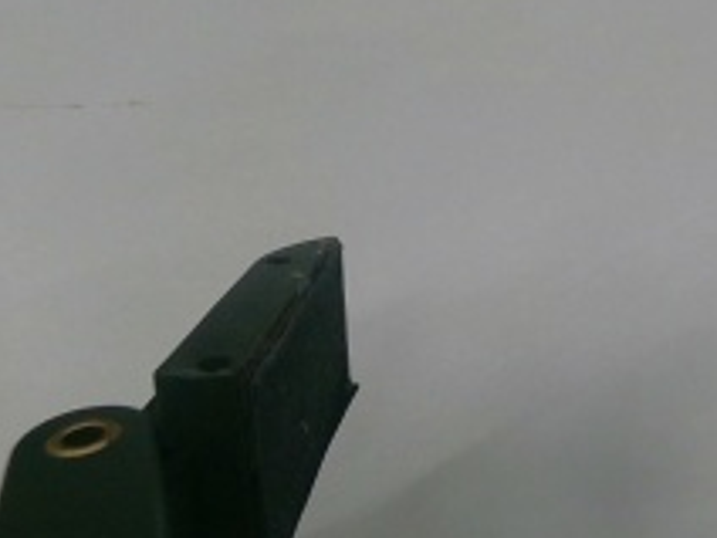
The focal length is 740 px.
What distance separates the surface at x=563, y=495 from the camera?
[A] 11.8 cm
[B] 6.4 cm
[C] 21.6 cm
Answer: A
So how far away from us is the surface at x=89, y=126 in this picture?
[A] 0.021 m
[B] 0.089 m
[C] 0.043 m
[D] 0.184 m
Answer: D
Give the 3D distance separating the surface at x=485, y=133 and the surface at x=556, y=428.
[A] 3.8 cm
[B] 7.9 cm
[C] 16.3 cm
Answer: B
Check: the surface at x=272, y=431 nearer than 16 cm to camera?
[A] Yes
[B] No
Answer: A
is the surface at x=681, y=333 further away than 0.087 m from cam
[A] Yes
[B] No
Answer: A
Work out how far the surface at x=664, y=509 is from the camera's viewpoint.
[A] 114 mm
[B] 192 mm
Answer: A
